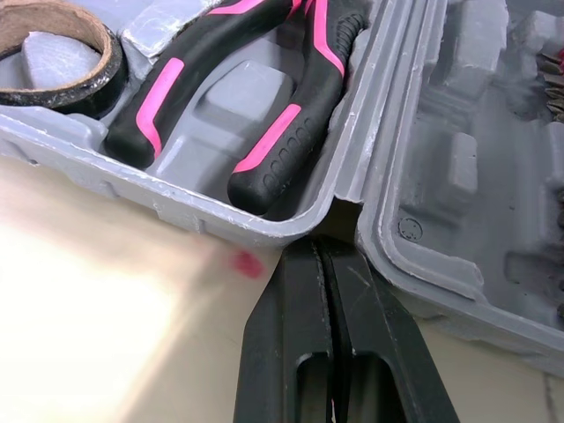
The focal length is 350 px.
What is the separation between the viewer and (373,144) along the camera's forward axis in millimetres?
86

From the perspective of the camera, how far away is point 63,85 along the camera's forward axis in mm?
88

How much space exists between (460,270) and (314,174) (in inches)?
1.56

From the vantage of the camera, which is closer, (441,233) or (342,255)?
(342,255)

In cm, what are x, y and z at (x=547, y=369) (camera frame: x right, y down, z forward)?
(6.6, 3.9, 8.6)

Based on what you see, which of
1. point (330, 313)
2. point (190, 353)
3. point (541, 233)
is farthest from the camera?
point (541, 233)

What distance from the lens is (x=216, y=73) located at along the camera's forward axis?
0.364 feet

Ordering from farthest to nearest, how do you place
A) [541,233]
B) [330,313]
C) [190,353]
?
1. [541,233]
2. [190,353]
3. [330,313]

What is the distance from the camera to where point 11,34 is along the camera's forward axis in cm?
9.9

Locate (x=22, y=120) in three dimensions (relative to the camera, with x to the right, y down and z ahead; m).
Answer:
(-0.059, -0.021, 0.078)

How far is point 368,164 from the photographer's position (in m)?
0.08

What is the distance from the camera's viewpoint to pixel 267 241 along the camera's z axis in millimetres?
76

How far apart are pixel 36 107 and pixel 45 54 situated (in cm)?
2.7

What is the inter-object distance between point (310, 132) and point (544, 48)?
0.422ft

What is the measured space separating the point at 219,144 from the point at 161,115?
0.02m

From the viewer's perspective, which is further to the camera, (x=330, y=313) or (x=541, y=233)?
(x=541, y=233)

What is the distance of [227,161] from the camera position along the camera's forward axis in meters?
0.10

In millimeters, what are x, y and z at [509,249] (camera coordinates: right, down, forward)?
(71, 12, 109)

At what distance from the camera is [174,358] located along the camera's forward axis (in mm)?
85

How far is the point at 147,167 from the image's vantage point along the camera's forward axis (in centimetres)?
9.6

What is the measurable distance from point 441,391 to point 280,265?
1.43 inches

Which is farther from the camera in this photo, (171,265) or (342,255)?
(171,265)
